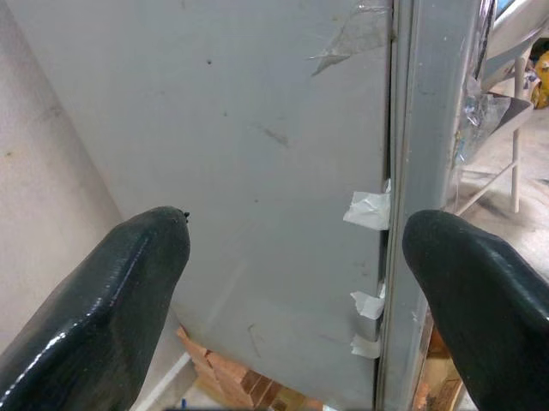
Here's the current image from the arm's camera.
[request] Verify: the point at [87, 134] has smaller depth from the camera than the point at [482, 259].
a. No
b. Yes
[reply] a.
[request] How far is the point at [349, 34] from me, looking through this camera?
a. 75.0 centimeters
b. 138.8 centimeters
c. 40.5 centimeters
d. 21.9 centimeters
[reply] d.
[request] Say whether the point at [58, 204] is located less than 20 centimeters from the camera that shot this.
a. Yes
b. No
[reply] b.
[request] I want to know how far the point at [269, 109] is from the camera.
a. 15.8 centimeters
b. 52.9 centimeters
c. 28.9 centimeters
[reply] c.
